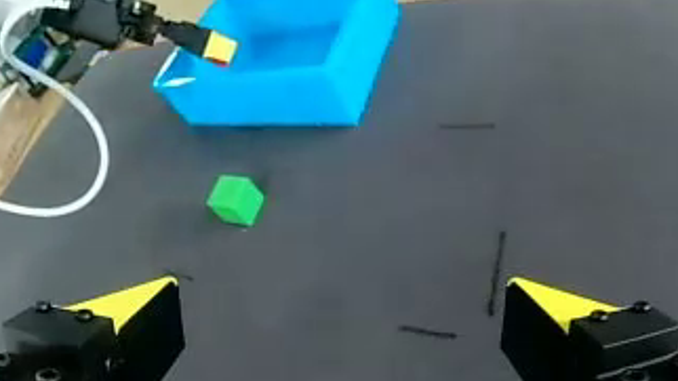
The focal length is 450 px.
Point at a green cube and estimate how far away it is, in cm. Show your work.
Pixel: (234, 198)
Opposite edges: (207, 201), (264, 201)
Span in the image = 264 − 207 = 57 px
Real span ≈ 4.8 cm
Depth = focal length × real span ÷ span in the image = 450 × 4.8 ÷ 57 = 37.9 cm
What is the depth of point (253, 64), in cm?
52.1
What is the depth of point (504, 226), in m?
0.280
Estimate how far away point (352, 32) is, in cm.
37.3
